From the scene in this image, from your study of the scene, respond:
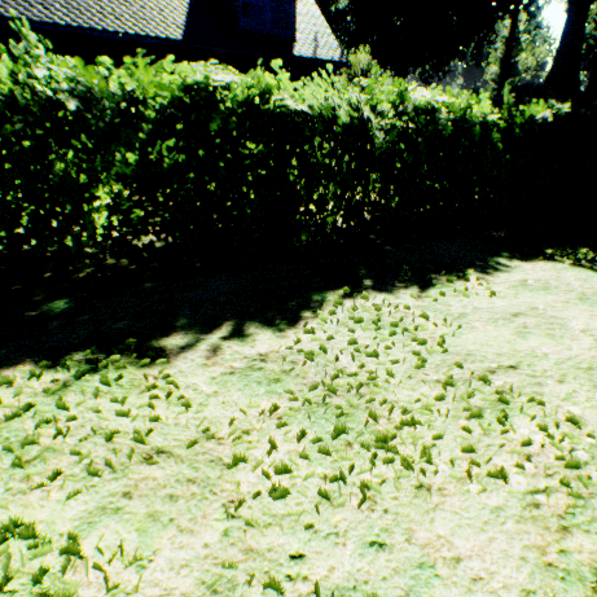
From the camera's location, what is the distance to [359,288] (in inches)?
206

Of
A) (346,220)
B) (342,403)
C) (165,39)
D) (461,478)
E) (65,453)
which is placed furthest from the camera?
(165,39)

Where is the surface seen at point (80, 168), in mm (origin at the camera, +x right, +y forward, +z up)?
(-2294, 4761, 1360)

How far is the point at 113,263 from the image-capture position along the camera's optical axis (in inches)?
230

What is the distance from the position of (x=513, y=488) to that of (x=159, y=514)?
7.07ft

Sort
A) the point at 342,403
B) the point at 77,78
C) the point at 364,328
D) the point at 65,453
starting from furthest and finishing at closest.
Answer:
the point at 77,78 → the point at 364,328 → the point at 342,403 → the point at 65,453

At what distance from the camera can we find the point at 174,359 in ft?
12.4

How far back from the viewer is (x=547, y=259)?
21.2 ft

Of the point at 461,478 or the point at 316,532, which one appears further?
the point at 461,478

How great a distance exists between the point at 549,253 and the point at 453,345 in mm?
4189

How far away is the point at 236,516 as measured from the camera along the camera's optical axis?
2.45 metres

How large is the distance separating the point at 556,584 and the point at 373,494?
3.48ft

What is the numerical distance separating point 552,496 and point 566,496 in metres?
0.09

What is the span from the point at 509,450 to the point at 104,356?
11.0ft

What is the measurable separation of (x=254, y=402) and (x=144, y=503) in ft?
3.60

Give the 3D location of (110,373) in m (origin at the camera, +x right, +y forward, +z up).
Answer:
(-1.53, 3.53, -0.63)

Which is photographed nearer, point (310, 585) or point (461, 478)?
point (310, 585)

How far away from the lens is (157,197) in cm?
523

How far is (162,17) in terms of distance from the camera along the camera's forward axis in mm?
13408

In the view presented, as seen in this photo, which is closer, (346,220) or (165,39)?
(346,220)

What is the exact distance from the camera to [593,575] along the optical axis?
1.89 m

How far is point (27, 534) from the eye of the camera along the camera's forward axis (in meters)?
2.26

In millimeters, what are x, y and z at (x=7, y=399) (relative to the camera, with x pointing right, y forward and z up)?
(-2101, 3174, -750)
